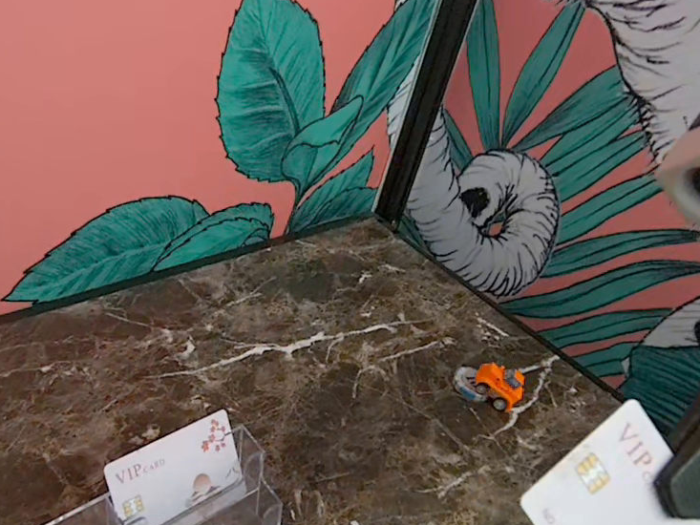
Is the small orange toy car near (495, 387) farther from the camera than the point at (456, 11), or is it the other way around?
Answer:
the point at (456, 11)
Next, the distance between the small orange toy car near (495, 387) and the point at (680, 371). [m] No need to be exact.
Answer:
approx. 0.25 m
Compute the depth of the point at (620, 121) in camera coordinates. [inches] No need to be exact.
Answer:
approx. 30 in
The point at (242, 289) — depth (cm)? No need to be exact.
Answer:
approx. 69 cm
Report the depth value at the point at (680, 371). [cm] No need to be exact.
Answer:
approx. 75 cm
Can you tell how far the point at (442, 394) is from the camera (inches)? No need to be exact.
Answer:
approx. 25 in
